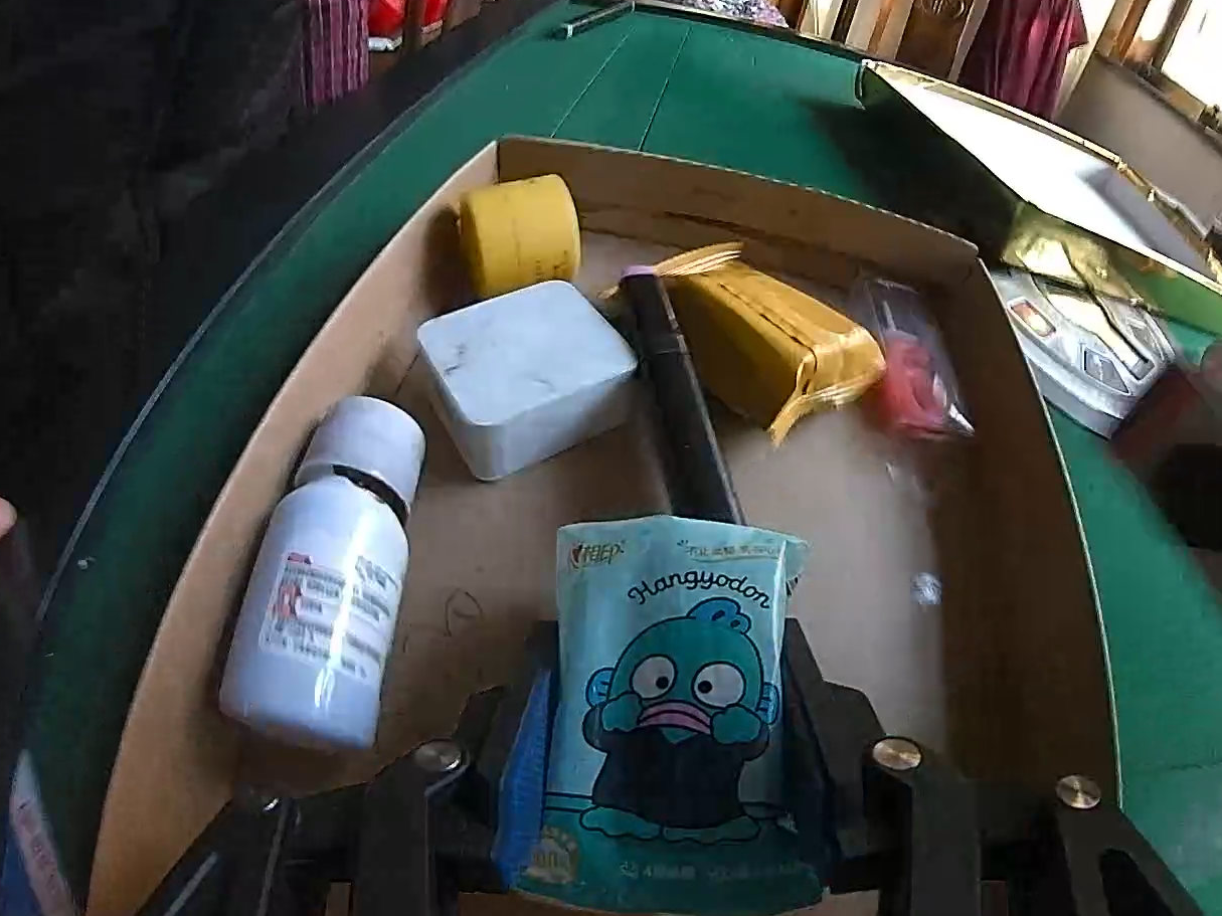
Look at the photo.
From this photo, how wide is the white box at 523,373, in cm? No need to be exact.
Best guess: 5 centimeters.
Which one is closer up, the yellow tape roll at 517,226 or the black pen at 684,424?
It's the black pen.
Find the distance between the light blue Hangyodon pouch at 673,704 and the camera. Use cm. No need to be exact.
Estimated at 9 centimeters.
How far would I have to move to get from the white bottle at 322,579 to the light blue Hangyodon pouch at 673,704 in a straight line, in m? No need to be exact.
My estimate is 0.07 meters.
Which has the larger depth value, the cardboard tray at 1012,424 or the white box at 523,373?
The cardboard tray is more distant.
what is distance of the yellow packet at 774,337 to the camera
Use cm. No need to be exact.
Approximately 17 centimeters.
